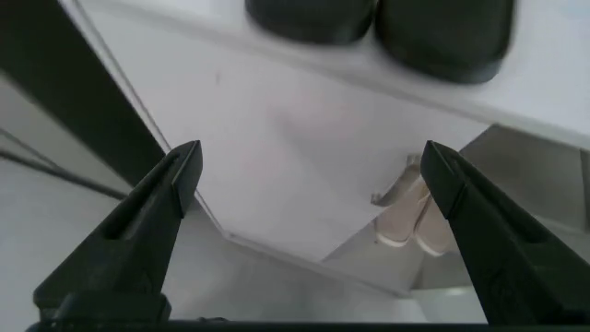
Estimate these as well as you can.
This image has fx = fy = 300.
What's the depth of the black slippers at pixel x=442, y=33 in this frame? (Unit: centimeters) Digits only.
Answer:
18.0
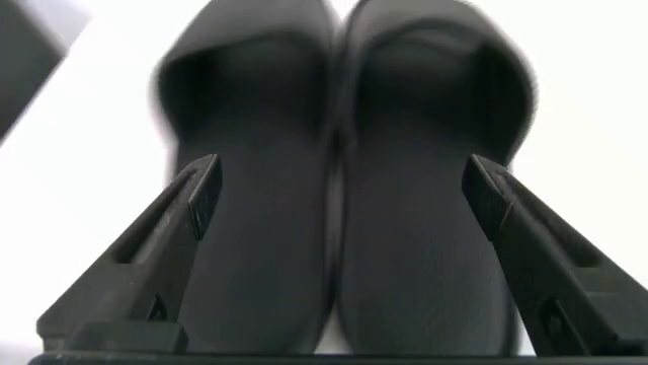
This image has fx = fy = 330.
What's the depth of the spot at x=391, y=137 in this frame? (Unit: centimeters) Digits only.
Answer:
21.6
